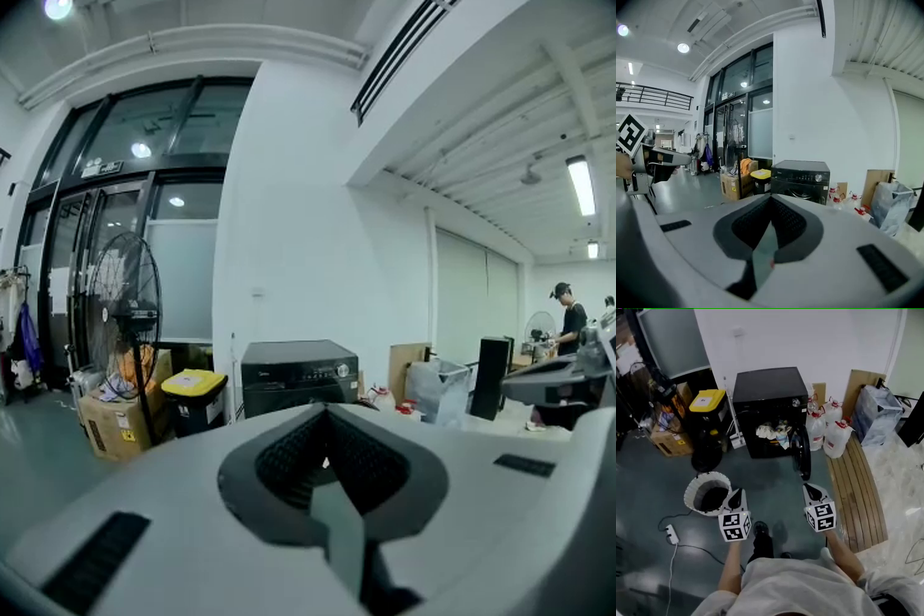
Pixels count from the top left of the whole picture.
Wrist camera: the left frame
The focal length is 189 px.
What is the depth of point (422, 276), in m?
2.063
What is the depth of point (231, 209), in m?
1.430
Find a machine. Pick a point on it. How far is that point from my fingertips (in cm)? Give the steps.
Where the fingertips would meet: pixel (335, 398), depth: about 11.0 cm
Machine: pixel (295, 370), depth: about 86.4 cm
Forward = object depth - fingertip depth = 86.4 - 11.0 = 75.4 cm
Right of the fingertips: about -13.2 cm
Down from the fingertips: about 22.5 cm
Distance = sqrt(forward^2 + right^2 + down^2) = sqrt(75.4^2 + (-13.2)^2 + 22.5^2) = 79.8 cm
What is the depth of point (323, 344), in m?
1.297
